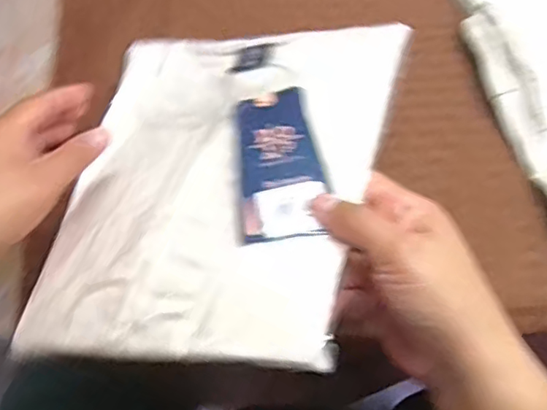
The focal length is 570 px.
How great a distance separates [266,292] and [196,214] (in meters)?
0.069

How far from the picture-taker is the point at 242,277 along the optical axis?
28.1 cm

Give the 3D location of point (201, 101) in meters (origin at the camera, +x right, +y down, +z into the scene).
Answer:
(-0.050, -0.072, 0.400)

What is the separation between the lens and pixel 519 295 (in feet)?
1.273

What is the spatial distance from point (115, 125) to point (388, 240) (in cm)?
23.8

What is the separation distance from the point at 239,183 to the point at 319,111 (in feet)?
0.231

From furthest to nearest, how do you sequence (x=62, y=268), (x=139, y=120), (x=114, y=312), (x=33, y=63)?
1. (x=33, y=63)
2. (x=139, y=120)
3. (x=62, y=268)
4. (x=114, y=312)

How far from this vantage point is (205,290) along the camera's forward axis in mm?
286

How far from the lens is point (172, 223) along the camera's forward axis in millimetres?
319

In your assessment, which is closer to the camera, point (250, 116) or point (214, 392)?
point (250, 116)

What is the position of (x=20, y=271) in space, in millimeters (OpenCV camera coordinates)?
(-170, 45, 385)

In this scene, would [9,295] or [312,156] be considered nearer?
[312,156]

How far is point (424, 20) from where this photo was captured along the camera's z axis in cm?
49.9

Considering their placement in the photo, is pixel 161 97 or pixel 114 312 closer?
pixel 114 312

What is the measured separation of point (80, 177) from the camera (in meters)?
0.393

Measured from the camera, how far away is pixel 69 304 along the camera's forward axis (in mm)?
328

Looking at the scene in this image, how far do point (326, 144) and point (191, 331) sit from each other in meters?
0.128

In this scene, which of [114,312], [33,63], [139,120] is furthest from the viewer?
[33,63]

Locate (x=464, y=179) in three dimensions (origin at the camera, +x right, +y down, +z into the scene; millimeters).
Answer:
(142, -19, 424)

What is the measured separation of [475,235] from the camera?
0.403 meters

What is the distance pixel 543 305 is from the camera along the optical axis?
39.0 centimetres

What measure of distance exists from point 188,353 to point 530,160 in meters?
0.301
